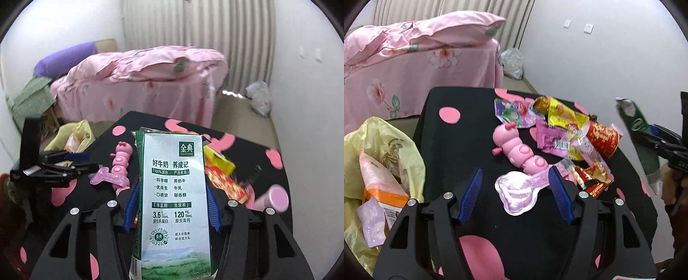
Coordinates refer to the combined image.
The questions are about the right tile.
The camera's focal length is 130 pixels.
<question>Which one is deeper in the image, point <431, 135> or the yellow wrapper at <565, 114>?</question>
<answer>Farther: the yellow wrapper at <565, 114></answer>
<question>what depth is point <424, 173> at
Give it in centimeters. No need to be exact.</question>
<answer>I'd estimate 12 cm.</answer>
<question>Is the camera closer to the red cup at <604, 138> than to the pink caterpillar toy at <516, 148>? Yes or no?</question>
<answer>No</answer>
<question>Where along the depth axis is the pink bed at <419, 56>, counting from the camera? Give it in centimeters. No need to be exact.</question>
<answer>The pink bed at <419, 56> sits about 27 cm away.</answer>
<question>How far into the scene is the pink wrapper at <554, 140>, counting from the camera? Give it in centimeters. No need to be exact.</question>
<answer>23 cm from the camera.</answer>
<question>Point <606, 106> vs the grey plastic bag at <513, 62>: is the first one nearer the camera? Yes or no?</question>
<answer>Yes</answer>
